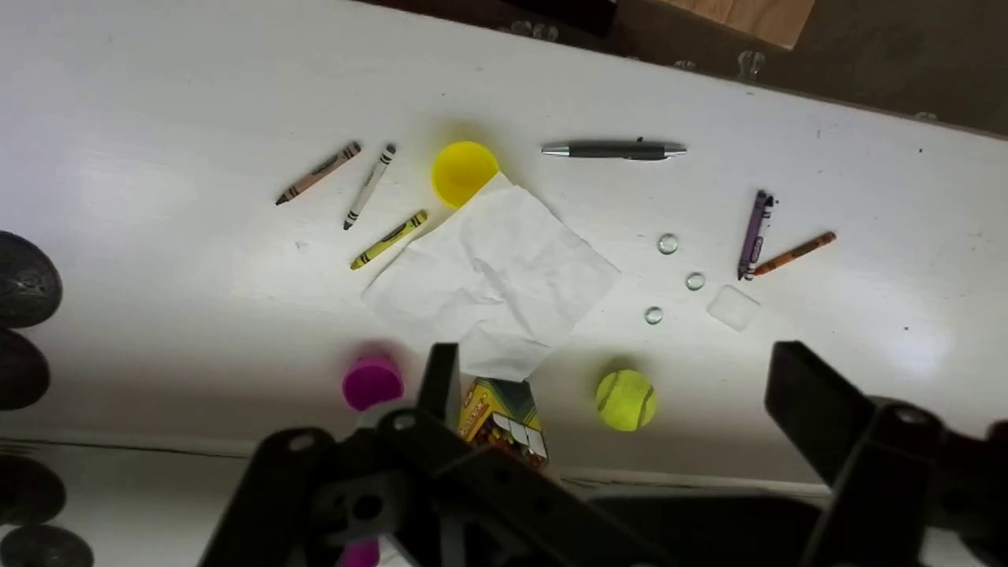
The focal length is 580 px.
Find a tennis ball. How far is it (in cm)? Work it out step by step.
Position in the image: (625, 401)
Edges: (625, 369), (625, 431)
Size in the image = 431 − 369 = 62 px
Actual size ≈ 6.9 cm
Depth = focal length × actual size / size in the image = 580 × 6.9 / 62 = 64.5 cm
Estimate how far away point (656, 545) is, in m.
0.082
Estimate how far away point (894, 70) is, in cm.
135.9
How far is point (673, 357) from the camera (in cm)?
63.9
